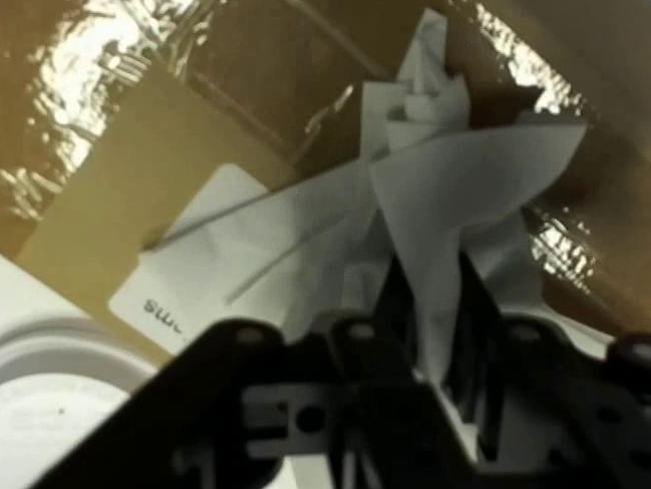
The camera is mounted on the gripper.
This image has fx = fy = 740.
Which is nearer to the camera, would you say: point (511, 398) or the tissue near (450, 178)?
point (511, 398)
